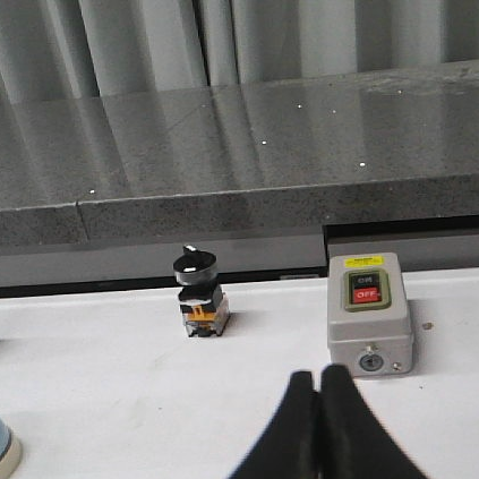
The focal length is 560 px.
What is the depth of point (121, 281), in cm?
56.2
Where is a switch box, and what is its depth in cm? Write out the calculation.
Pixel: (369, 319)
Edges: (329, 318), (408, 312)
Apparent span = sqrt((408 - 329)**2 + (318 - 312)**2) = 79 px
True span ~ 5.4 cm
Distance = focal length * true span / apparent span = 560 * 5.4 / 79 = 38.3 cm
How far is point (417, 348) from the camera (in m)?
0.420
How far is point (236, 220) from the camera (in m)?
0.507
